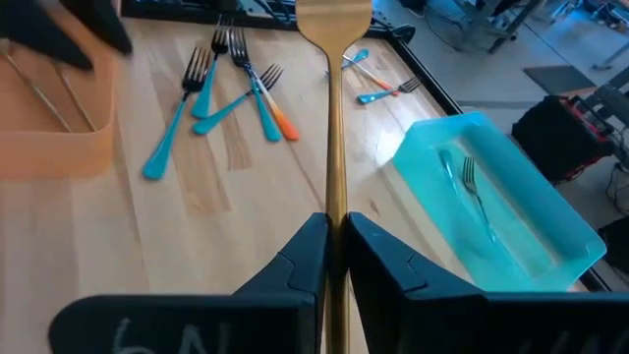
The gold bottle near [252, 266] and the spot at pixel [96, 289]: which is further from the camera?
I can't answer that: there isn't a gold bottle in the photo.
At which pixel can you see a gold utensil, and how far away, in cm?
[334, 117], 11.4 cm
